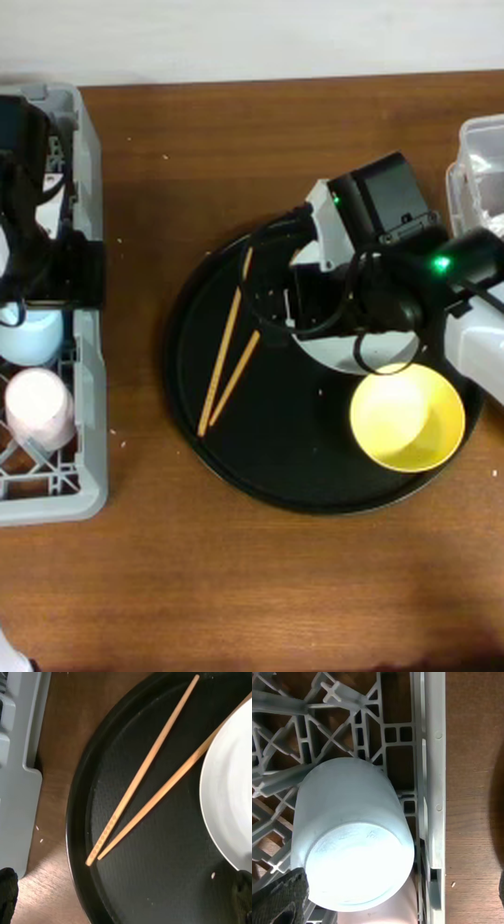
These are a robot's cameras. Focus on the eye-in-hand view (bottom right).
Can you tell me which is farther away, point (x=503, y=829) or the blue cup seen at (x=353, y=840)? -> Point (x=503, y=829), it's more distant.
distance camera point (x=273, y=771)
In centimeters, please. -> Looks like 22.4cm.
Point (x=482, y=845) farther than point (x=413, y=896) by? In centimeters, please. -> 5.5cm.
